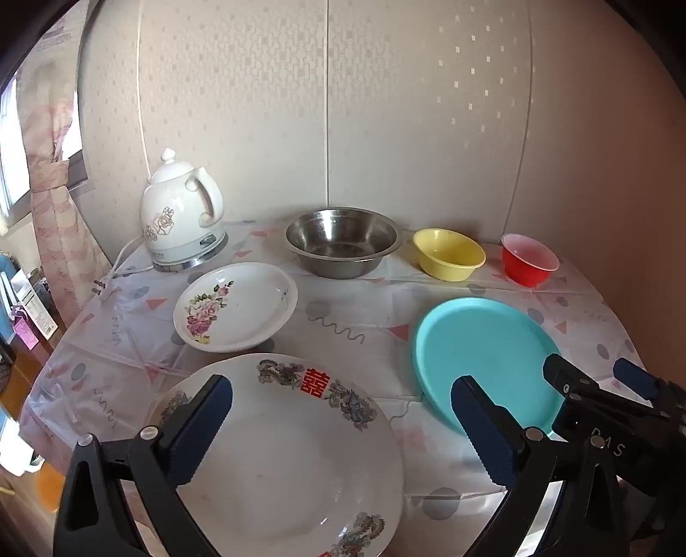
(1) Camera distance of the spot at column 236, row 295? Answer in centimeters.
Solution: It's roughly 33.0 centimeters from the lens.
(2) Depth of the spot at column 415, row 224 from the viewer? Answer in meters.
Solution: Roughly 0.507 meters.
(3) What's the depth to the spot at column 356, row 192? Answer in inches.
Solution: 18.5 inches from the camera.
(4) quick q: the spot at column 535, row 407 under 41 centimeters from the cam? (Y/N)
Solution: Y
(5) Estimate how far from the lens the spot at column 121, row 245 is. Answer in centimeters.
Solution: I'd say 52.6 centimeters.
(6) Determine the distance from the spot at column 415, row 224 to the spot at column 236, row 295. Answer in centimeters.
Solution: approx 36.9 centimeters
